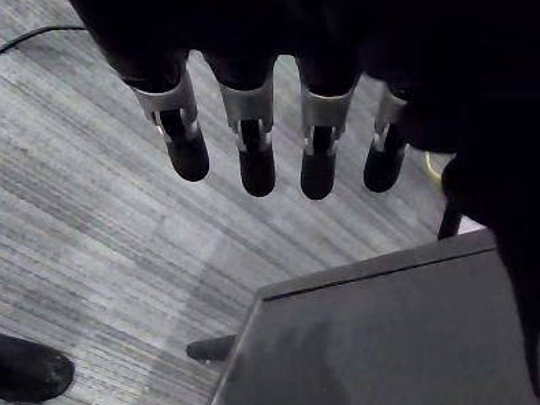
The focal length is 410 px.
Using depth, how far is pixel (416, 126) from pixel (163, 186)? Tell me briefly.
Around 25.8 inches, point to point.
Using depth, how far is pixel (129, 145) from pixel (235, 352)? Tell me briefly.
Around 16.3 inches, point to point.
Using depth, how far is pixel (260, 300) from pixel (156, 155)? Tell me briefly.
Around 14.8 inches, point to point.
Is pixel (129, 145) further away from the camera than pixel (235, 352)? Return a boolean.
True
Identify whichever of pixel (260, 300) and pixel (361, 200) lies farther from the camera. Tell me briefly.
Pixel (361, 200) is further.
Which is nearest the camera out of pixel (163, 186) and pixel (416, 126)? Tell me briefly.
Going with pixel (416, 126).
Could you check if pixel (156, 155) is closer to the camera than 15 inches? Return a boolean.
False
